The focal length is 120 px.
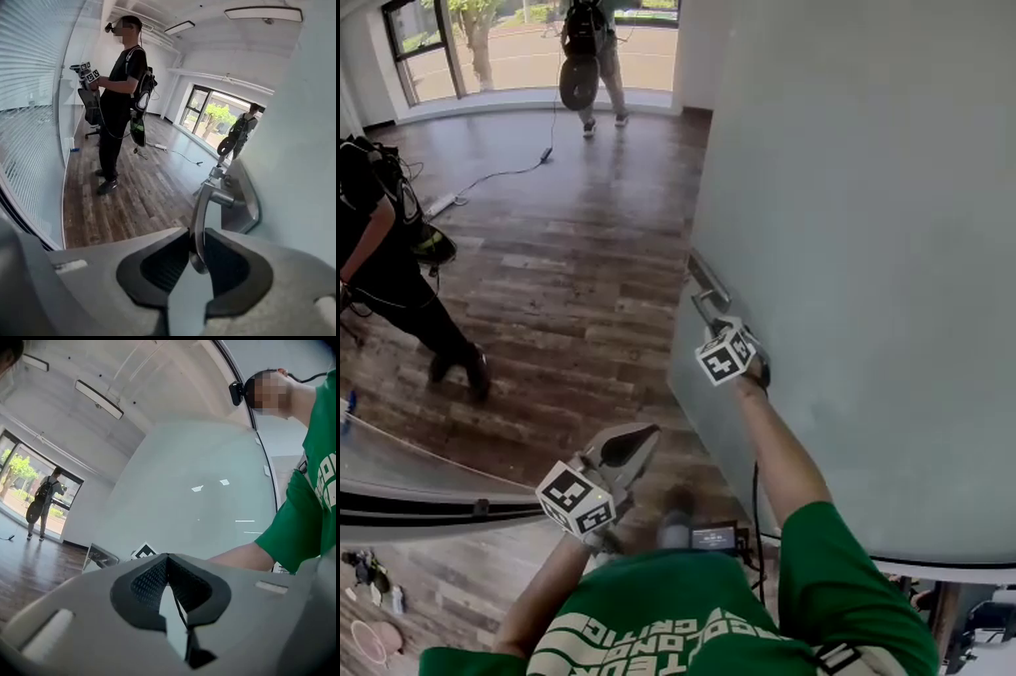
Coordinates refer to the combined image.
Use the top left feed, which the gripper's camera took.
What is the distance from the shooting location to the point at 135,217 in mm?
1143

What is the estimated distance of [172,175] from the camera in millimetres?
1862

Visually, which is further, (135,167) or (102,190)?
(135,167)

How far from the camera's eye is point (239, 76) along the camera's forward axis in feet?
6.649

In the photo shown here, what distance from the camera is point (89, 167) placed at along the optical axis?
1.491 m

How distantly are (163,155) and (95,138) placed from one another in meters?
1.312

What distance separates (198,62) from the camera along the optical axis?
2.915 meters

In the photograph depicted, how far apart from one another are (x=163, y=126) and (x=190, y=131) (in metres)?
0.896

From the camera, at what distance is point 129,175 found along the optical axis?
1.599 meters

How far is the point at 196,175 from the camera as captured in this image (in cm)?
202.8

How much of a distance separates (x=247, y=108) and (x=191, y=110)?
6.444 ft

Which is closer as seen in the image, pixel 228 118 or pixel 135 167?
pixel 135 167

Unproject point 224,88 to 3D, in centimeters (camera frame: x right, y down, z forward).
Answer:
(142.4, -218.8, 255.5)

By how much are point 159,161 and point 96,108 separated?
1390 millimetres

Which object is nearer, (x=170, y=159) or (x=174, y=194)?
(x=174, y=194)

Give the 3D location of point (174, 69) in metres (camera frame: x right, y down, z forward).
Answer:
(0.048, -3.322, 3.322)

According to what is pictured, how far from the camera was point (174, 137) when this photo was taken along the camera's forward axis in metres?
3.225
